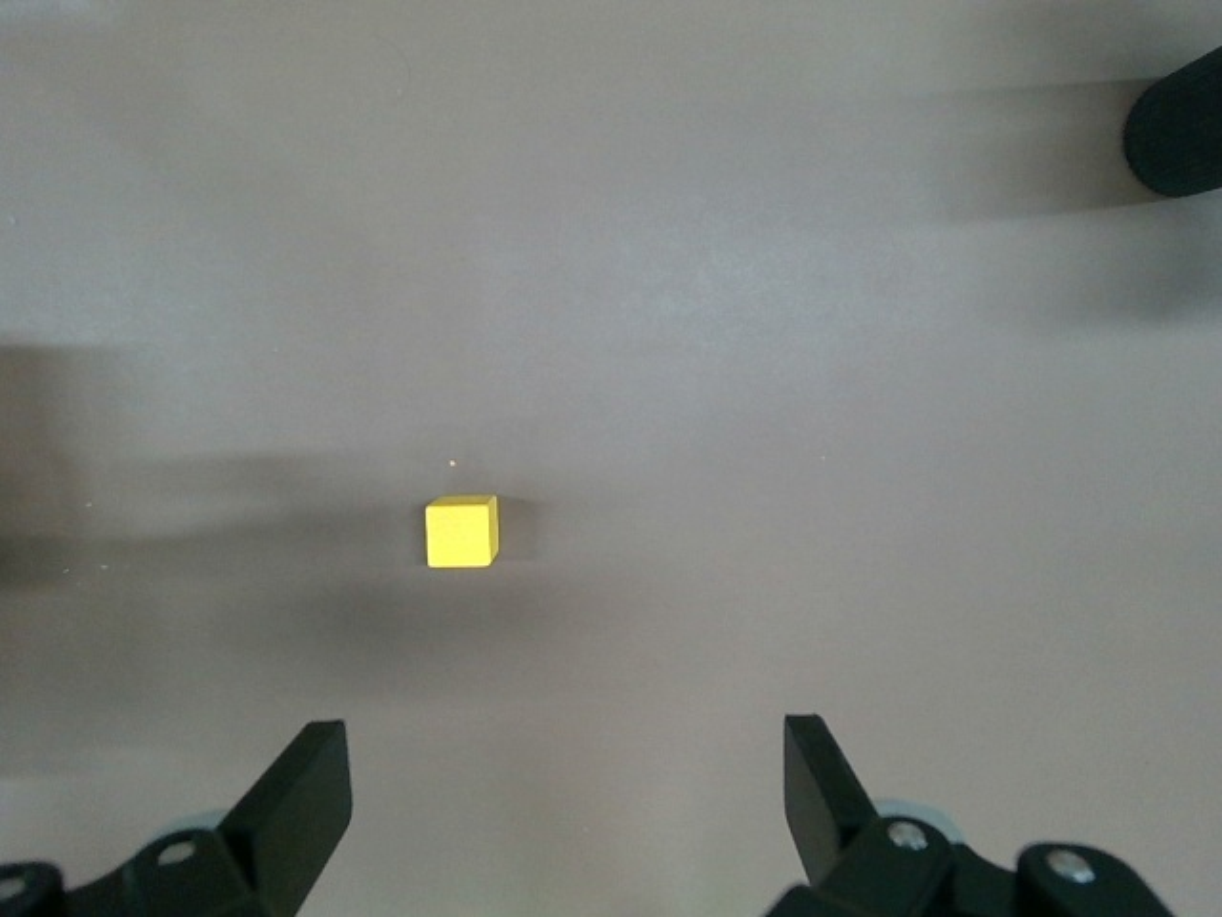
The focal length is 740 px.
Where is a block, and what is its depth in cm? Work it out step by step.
Pixel: (461, 524)
Opposite edges: (426, 531), (497, 531)
Size in pixels = 497 − 426 = 71 px
Actual size ≈ 5.3 cm
Depth = focal length × actual size / size in pixels = 740 × 5.3 / 71 = 55.2 cm
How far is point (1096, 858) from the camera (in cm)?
9.6
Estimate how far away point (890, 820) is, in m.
0.11
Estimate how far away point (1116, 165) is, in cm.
58.9
